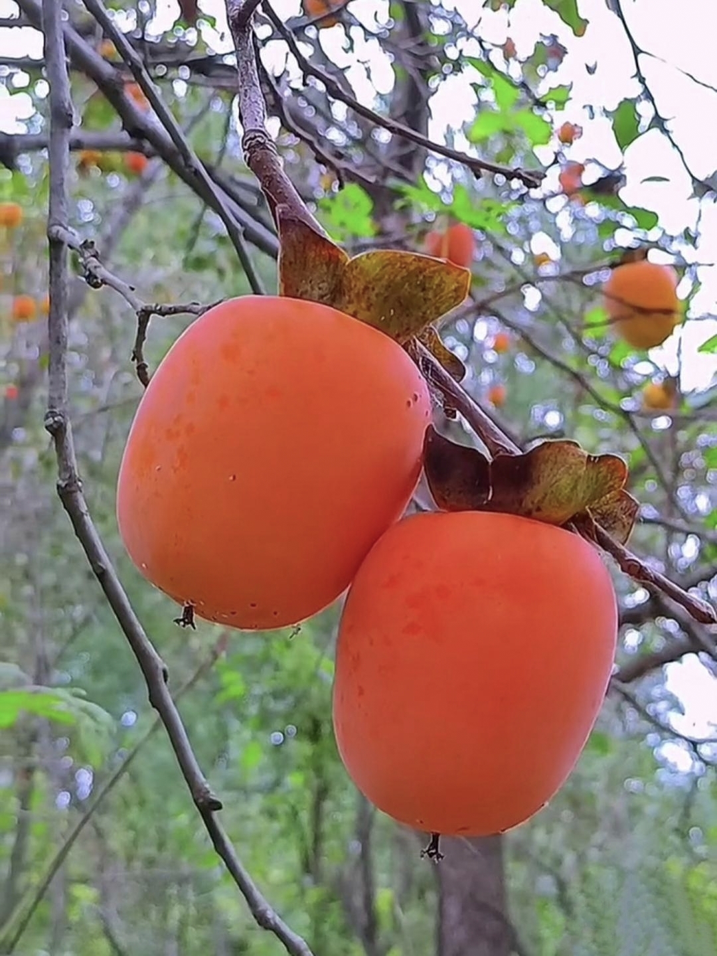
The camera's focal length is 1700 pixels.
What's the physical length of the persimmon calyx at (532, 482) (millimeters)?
43
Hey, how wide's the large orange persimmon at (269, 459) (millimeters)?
63
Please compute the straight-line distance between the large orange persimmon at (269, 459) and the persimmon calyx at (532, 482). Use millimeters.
56
